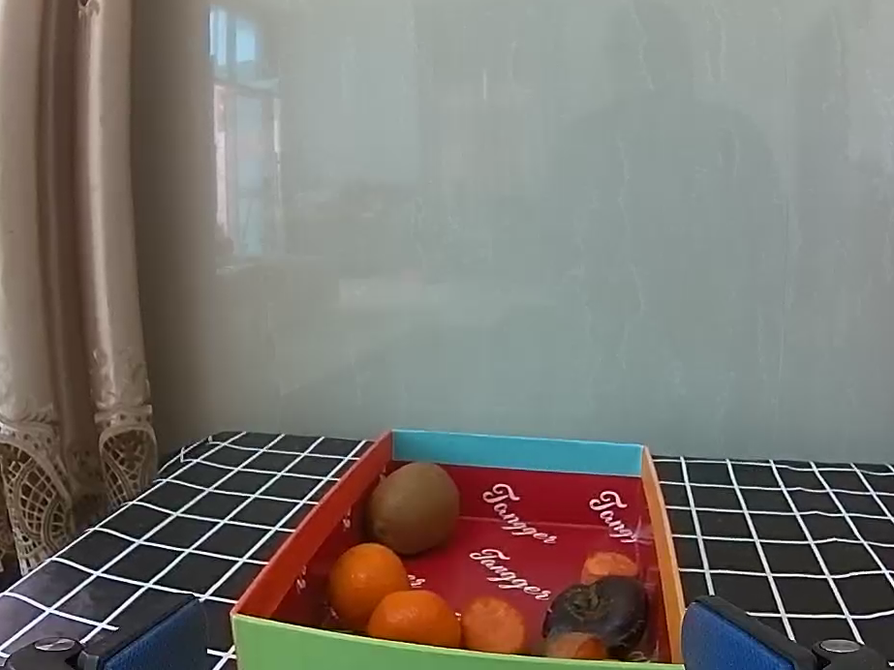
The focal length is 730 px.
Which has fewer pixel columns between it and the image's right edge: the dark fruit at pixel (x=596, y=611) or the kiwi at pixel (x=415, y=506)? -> the dark fruit
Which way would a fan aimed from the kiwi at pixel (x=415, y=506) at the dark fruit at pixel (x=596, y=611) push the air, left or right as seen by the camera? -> right
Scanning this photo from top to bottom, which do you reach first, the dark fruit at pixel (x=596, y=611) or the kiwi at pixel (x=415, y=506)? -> the kiwi
